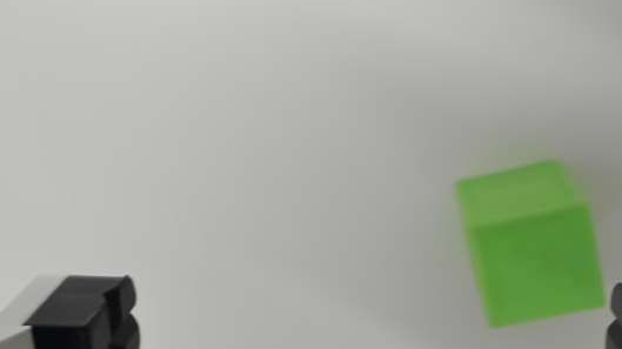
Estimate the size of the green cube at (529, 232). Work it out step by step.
True size ≈ 7.1 cm
Endpoints: (516, 168), (547, 316)
Apparent size = √((547 − 516)² + (316 − 168)²) = 151 px
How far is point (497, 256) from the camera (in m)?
0.255
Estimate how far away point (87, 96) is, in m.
0.295
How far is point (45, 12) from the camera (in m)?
0.284
